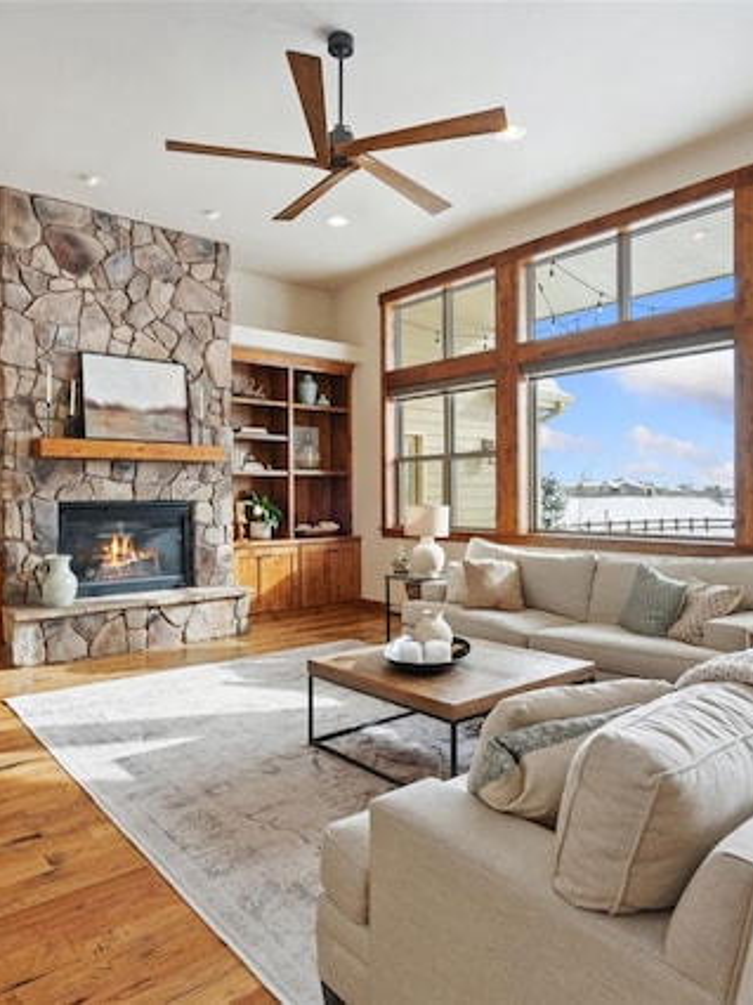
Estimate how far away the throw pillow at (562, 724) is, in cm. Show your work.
Edge pixels: (467, 791), (672, 685)
Real span: about 45.2 cm
Span in the image = sqrt((672 - 467)^2 + (791 - 685)^2) = 231 px
Focal length: about 700 px
Distance from the camera = focal length * real span / span in the image = 700 * 45.2 / 231 = 137.0 cm
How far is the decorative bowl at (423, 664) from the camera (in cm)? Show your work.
Edge pixels: (382, 656), (469, 653)
Real span: about 38.9 cm
Span in the image = sqrt((469 - 382)^2 + (656 - 653)^2) = 87 px
Distance from the camera = focal length * real span / span in the image = 700 * 38.9 / 87 = 313.0 cm
